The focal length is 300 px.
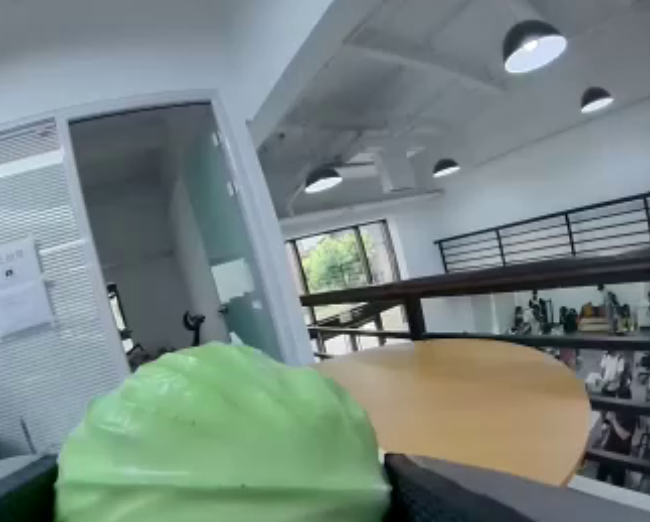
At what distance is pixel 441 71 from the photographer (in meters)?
4.391

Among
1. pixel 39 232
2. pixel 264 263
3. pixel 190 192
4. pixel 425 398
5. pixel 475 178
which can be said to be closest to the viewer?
pixel 425 398

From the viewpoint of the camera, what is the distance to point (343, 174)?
5090mm

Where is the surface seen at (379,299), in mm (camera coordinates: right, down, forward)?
(256, 174, 1471)

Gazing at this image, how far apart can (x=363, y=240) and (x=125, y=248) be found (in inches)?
192.82

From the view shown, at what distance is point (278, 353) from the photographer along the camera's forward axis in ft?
5.799

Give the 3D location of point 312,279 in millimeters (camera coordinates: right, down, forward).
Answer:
(-229, 354, 6161)

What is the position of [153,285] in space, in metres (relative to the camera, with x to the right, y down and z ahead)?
(-2.472, 0.308, 3.970)

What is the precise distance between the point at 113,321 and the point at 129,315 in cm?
307.8

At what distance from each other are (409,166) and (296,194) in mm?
1856

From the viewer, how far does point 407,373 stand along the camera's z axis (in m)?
0.944

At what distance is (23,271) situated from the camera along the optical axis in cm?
98.9

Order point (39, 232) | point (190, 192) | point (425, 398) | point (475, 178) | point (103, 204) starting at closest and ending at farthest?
point (425, 398) < point (39, 232) < point (190, 192) < point (103, 204) < point (475, 178)

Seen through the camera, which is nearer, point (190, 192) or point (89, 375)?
point (89, 375)

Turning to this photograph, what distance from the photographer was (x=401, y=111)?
5388 mm

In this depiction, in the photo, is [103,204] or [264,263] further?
[103,204]

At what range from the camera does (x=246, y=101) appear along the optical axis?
6.082ft

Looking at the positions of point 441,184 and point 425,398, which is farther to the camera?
point 441,184

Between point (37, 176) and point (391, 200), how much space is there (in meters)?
6.392

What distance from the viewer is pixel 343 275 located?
661.7 cm

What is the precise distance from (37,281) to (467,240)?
7.188m

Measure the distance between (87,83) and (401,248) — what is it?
255.86 inches

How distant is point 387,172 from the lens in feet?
15.602
